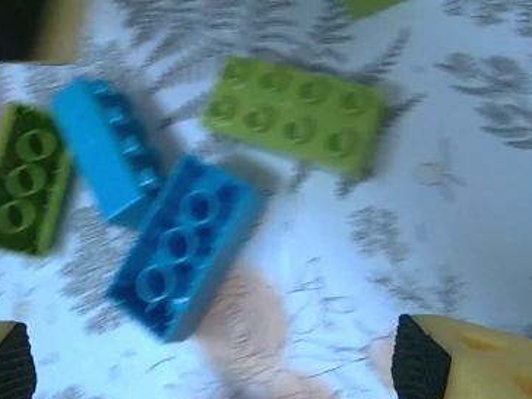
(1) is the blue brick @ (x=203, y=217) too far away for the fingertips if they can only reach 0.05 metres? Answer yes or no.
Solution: yes
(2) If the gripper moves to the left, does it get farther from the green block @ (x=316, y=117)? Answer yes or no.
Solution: yes
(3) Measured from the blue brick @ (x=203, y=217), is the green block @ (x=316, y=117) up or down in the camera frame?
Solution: up
